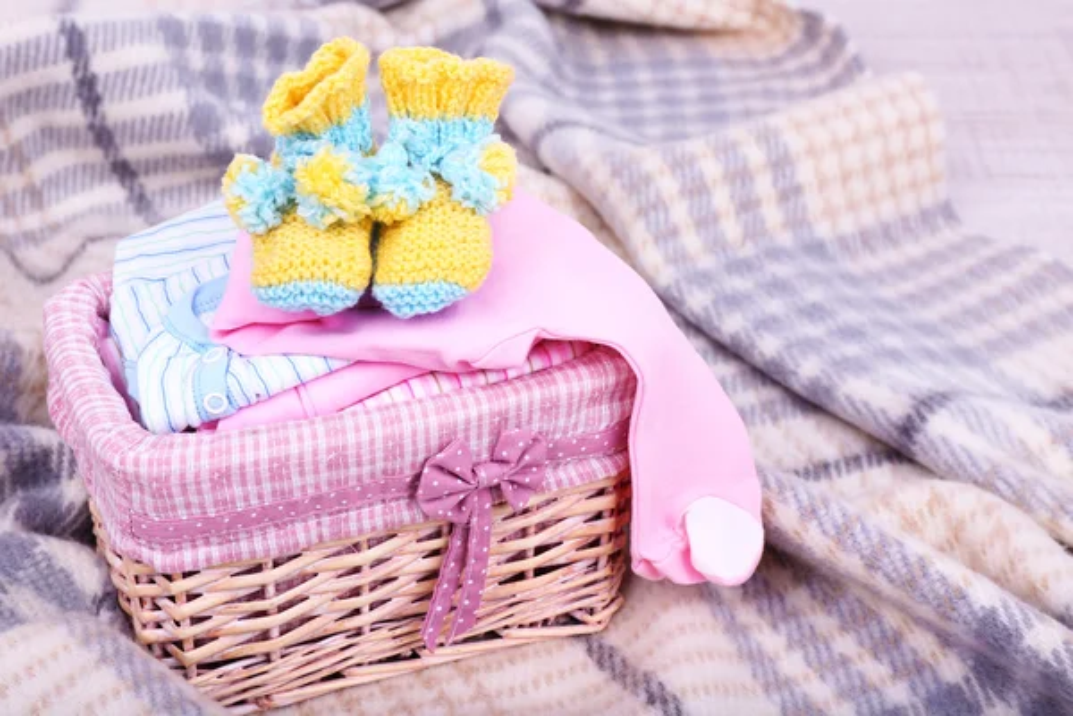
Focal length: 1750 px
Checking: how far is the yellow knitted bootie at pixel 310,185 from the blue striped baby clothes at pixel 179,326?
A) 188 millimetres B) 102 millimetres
B) 102 millimetres
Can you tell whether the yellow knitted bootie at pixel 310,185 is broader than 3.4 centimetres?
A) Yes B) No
A) Yes
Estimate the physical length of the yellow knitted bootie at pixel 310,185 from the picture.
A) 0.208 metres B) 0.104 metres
B) 0.104 metres
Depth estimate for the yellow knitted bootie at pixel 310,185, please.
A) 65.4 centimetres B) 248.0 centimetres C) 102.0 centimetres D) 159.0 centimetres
A) 65.4 centimetres
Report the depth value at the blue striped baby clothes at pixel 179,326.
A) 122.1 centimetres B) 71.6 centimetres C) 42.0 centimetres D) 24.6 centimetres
B) 71.6 centimetres
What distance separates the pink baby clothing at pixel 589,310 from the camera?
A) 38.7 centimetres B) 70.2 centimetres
B) 70.2 centimetres
